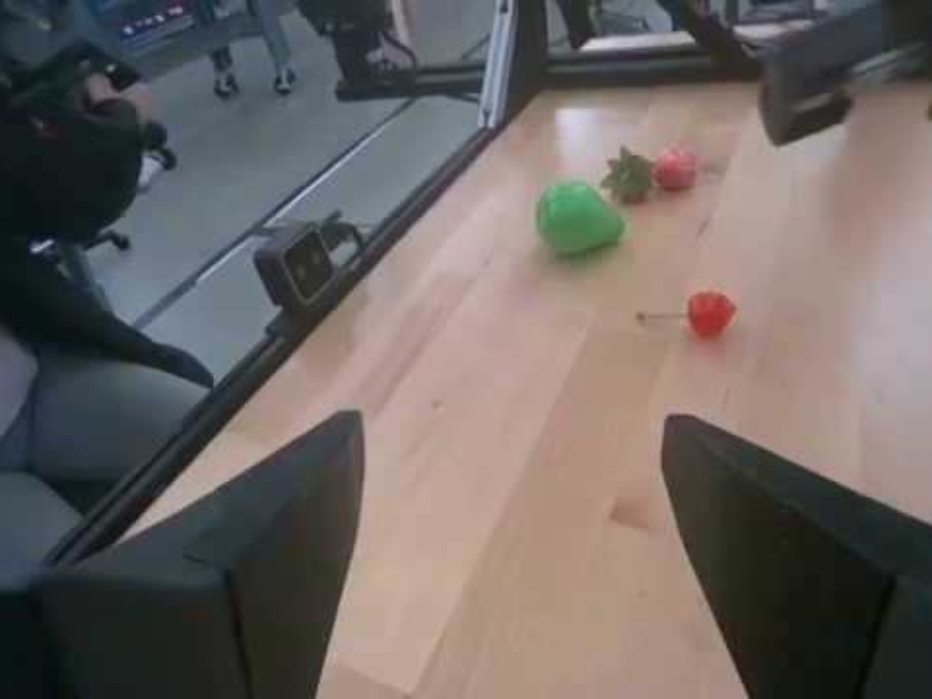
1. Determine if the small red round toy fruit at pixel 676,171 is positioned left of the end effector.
no
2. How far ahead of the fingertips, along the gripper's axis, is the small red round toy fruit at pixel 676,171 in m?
0.404
